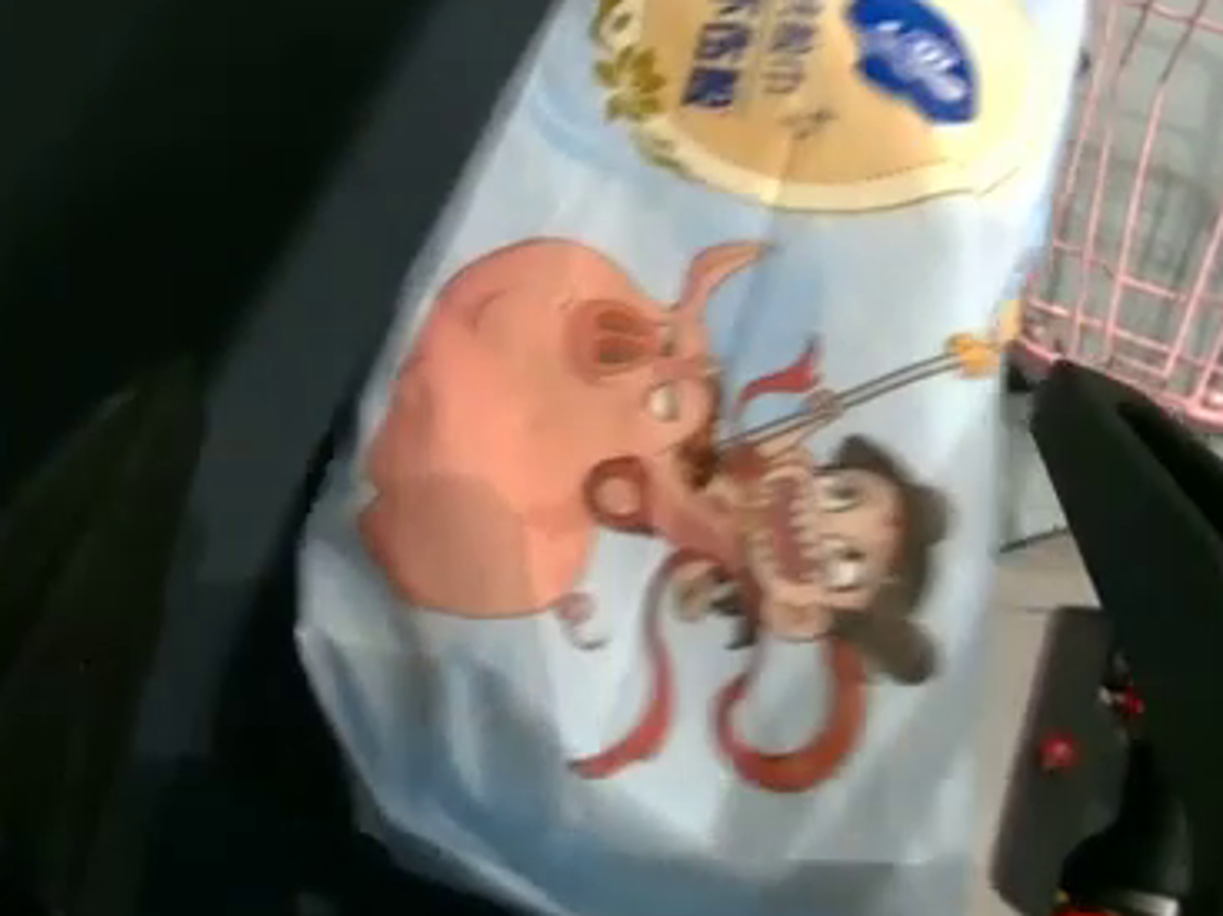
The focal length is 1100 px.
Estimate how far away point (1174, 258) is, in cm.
132.3
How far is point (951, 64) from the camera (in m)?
0.138
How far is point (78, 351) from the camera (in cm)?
25.8
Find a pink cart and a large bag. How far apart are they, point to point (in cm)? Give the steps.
Pink cart: at (1188, 268), depth ≈ 131.3 cm
Large bag: at (648, 547), depth ≈ 11.4 cm
Difference across the image ≈ 79.7 cm
Depth difference = 131.3 - 11.4 = 119.9 cm
Straight-line distance = √(difference across the image² + depth difference²) = √(79.7² + 119.9²) = 144.0 cm
